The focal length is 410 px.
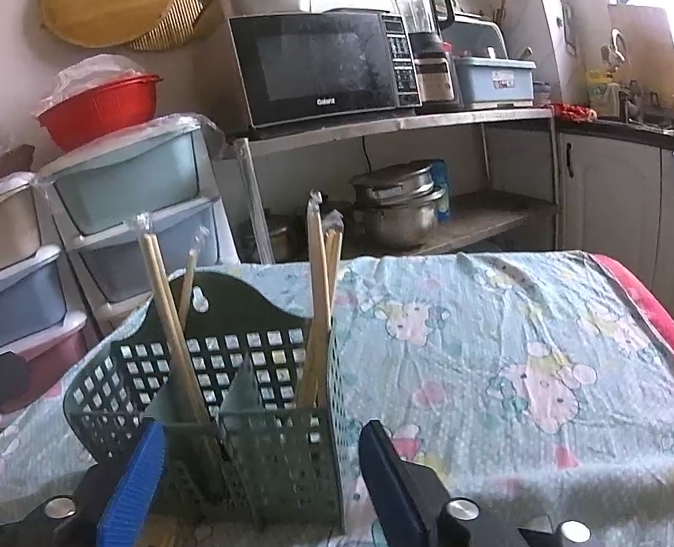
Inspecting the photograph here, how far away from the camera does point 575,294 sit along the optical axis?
0.47 m

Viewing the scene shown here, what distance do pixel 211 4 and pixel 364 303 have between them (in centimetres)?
77.1

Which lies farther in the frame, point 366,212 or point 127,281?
point 366,212

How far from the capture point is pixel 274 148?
2.603ft

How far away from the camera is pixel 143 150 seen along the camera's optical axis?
68.8cm

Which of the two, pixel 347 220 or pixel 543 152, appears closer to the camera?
pixel 347 220

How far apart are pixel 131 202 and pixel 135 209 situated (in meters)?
0.02

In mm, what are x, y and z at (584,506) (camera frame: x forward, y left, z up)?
(200, -171, -139)

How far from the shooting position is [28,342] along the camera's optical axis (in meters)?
0.67

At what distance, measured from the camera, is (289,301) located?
56.3 centimetres

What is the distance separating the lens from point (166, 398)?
0.763ft

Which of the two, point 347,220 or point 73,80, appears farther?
point 347,220

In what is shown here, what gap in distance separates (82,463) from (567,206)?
159.2cm

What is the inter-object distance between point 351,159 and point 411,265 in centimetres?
78.6

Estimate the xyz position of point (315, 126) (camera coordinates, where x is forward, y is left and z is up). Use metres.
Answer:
(0.857, 0.038, 0.321)

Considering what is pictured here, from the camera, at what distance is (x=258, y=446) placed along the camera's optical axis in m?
0.21

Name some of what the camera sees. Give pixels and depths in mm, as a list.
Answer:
- microwave (319, 66): 831 mm

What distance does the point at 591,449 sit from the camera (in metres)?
0.25
